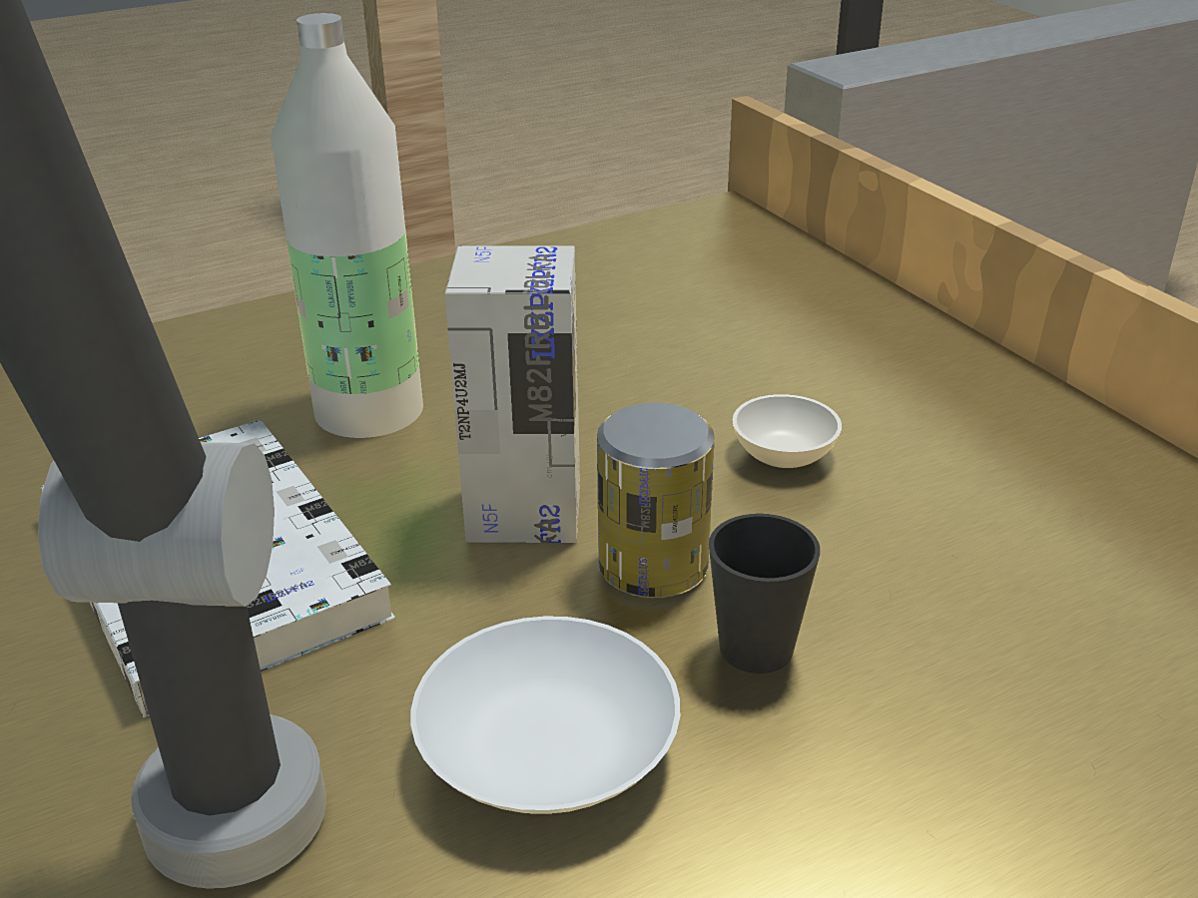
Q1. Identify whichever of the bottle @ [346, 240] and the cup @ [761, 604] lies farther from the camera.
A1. The bottle, it's more distant.

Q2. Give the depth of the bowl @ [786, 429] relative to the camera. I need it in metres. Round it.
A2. Somewhere near 0.98 metres.

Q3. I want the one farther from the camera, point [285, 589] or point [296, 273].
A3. Point [296, 273], I'd say.

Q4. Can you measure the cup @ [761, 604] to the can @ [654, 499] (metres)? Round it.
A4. About 0.10 metres.

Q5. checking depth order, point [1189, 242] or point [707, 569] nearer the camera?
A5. point [707, 569]

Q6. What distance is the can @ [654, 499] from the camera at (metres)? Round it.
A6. It's 0.78 metres away.

